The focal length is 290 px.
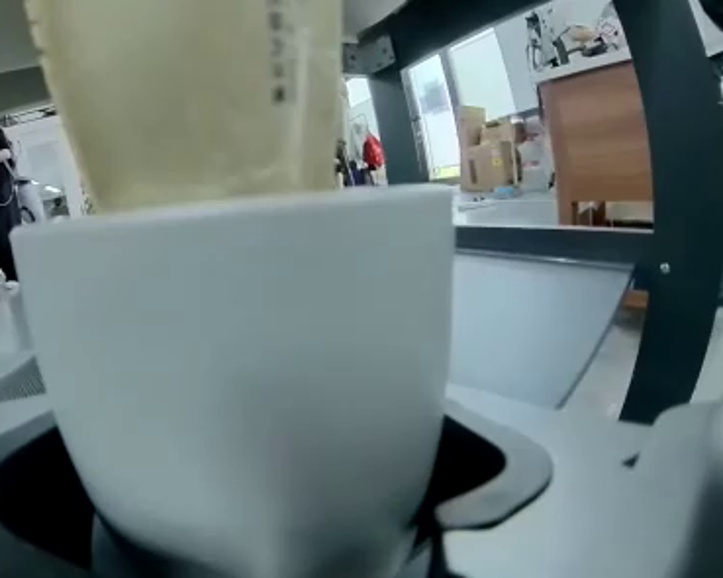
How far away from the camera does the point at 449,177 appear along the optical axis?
180.02 inches

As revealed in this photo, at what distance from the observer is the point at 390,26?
0.332 meters

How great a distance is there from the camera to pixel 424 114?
443.2 centimetres

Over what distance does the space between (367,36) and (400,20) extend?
5.6cm

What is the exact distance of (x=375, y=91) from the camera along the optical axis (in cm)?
40.0

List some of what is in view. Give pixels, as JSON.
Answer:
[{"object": "white cap", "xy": [241, 392]}]

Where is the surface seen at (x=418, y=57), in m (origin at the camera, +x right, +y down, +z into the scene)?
(0.095, -0.298, 0.338)

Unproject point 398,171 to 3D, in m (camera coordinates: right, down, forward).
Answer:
(0.061, -0.172, 0.432)

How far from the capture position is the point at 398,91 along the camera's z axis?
38.2cm

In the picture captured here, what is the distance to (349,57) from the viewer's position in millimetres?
355

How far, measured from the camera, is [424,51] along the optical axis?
32.8cm

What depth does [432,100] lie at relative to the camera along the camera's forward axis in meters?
4.211
